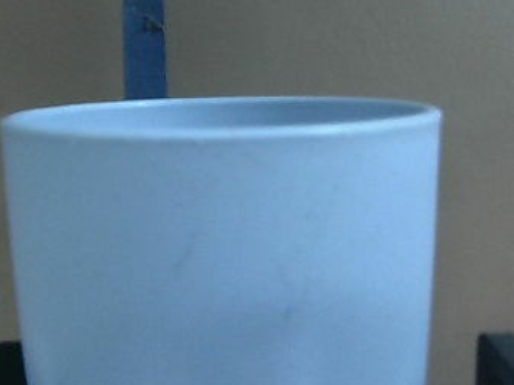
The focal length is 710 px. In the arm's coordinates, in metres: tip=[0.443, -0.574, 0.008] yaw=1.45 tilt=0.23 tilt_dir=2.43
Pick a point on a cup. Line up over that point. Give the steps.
Cup: pixel (223, 255)
Where the gripper would land: (251, 353)
Error right in the image ≈ -0.016 m
Error up in the image ≈ 0.030 m
Image right, in the arm's axes = (cos(yaw), sin(yaw)) = (cos(1.45), sin(1.45)) = (0.121, 0.993)
Image up, in the arm's axes = (-sin(yaw), cos(yaw)) = (-0.993, 0.121)
Move = error right × image right + error up × image up = -0.016 × (0.121, 0.993) + 0.030 × (-0.993, 0.121) = (-0.032, -0.012) m
New position = tip + move = (0.443, -0.574) + (-0.032, -0.012) = (0.411, -0.586) m
Distance to move = √((-0.032)² + (-0.012)²) = 0.034 m
Lined up to begin with (within 0.02 m)? 0.034 ≥ 0.02, so no
